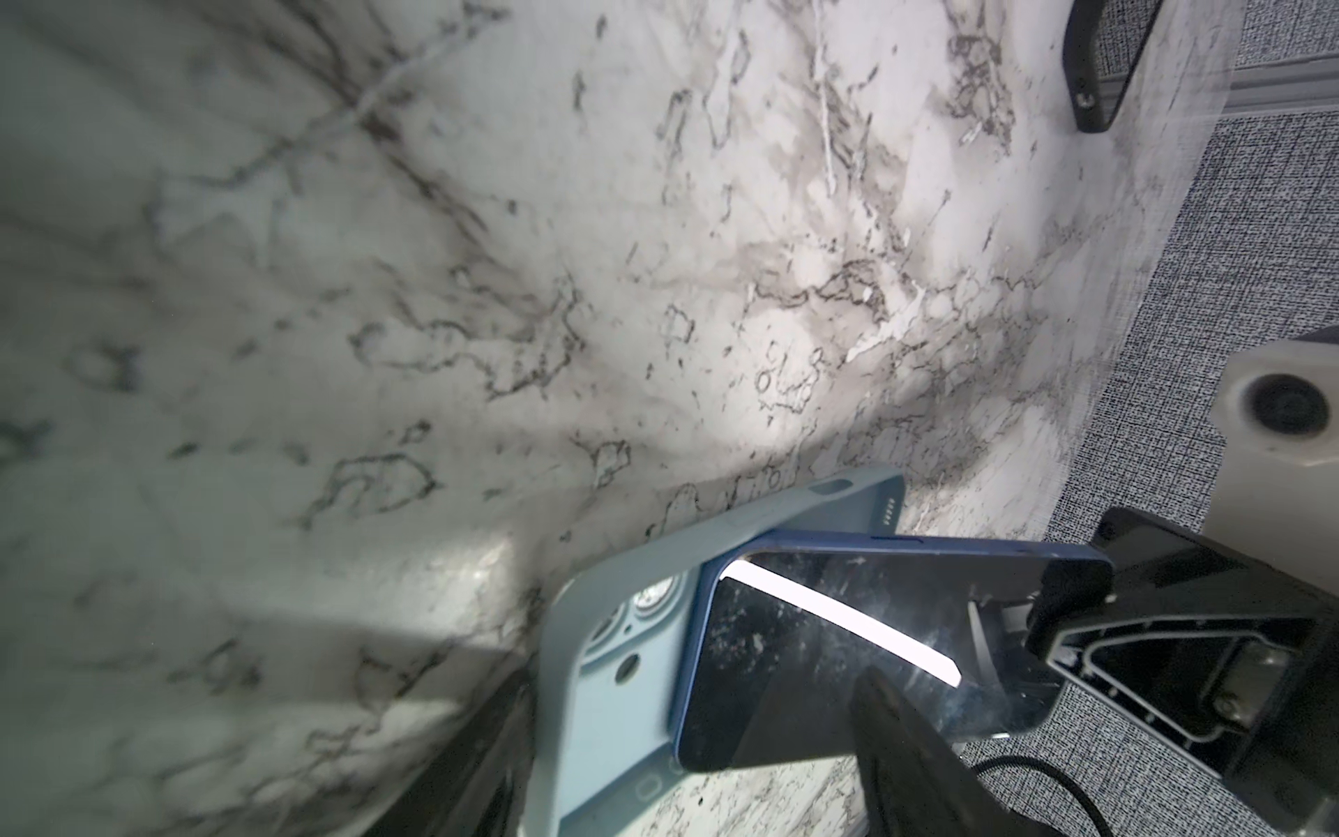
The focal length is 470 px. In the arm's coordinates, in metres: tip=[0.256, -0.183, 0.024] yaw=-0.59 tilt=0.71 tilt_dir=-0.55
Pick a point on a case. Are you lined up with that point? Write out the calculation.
Case: at (600, 724)
Where the gripper would land, going straight down: (641, 652)
Error right in the image ~ -0.011 m
Error up in the image ~ -0.013 m
Image right, in the arm's axes = (cos(yaw), sin(yaw)) = (cos(-0.59), sin(-0.59)) = (0.831, -0.556)
Image up, in the arm's axes = (-sin(yaw), cos(yaw)) = (0.556, 0.831)
Move = error right * image right + error up * image up = -0.011 * (0.831, -0.556) + (-0.013) * (0.556, 0.831) = (-0.016, -0.005) m
New position = tip + move = (0.256, -0.183) + (-0.016, -0.005) = (0.240, -0.188) m
Length of the move = sqrt((-0.016)**2 + (-0.005)**2) = 0.017 m
Lined up (within 0.02 m)? 0.017 < 0.02, so yes
